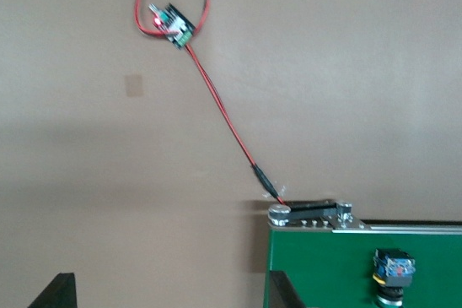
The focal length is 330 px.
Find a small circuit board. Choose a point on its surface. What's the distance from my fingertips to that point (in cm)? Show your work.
Where the fingertips would meet: at (174, 279), depth ≈ 16.4 cm
Small circuit board: at (169, 20), depth ≈ 42.5 cm
Ahead = object depth - fingertip depth = 42.5 - 16.4 = 26.1 cm
Right of the fingertips ≈ -2.3 cm
Down from the fingertips ≈ -23.8 cm
Distance = √(ahead² + right² + down²) = √(26.1² + (-2.3)² + (-23.8)²) = 35.4 cm
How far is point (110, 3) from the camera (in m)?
0.426
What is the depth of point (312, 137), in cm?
46.8
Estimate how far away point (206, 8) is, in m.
0.428
